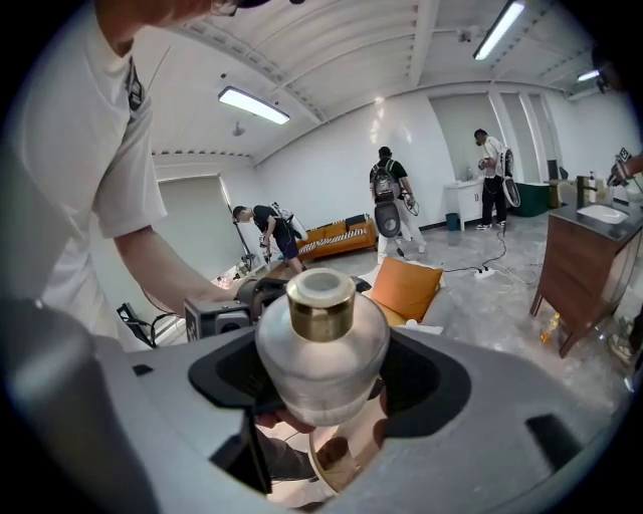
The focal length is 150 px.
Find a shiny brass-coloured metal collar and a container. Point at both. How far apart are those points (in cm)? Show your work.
Shiny brass-coloured metal collar: at (322, 310), depth ≈ 5.8 cm
Container: at (322, 356), depth ≈ 5.9 cm
Difference across the image ≈ 2.2 cm
Depth difference = 5.9 - 5.8 = 0.1 cm
Straight-line distance = √(difference across the image² + depth difference²) = √(2.2² + 0.1²) = 2.2 cm
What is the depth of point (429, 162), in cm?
228.5
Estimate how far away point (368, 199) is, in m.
3.043
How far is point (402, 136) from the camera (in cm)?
226.8
